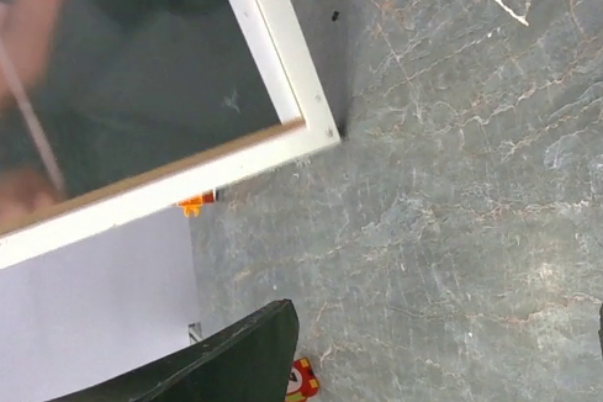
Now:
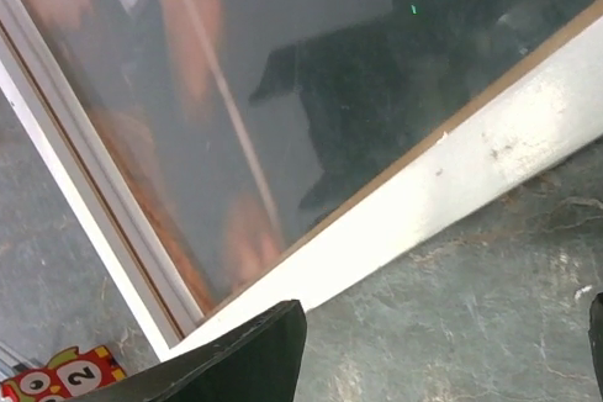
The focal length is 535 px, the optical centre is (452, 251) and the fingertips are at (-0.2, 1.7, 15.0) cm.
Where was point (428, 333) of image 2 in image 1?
[595, 360]
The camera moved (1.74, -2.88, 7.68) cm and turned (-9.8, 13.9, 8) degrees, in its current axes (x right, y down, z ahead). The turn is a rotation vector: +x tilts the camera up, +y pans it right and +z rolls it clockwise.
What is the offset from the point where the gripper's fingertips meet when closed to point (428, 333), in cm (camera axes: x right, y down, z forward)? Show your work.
Same point in image 1: (595, 360)
Lens distortion: small
Corrected for the turn = (595, 360) rotated by (9.8, -13.9, -8) degrees = (468, 254)
Disparity in y = 254 − 333 = -79 px
Pixels from centre = 254 − 251 = 3 px
Depth = (focal length × move down − pixels from centre × move ahead) ÷ disparity = (535 × (-2.88) − 3 × 7.68) ÷ (-79) = (-1540.8 − 23.04) ÷ (-79) = -1563.84 ÷ (-79) = 19.8 cm
Right of the camera = (x − centre x) × depth ÷ focal length = (428 − 452) × 19.8 ÷ 535 = -0.9 cm
Down from the camera = (y − centre y) × depth ÷ focal length = (333 − 251) × 19.8 ÷ 535 = 3.0 cm
Offset = (right, down, depth) − fingertips = (-0.9, 3.0, 19.8) − (-0.2, 1.7, 15.0) = (-0.7, 1.3, 4.8) cm
Between the fingers? no
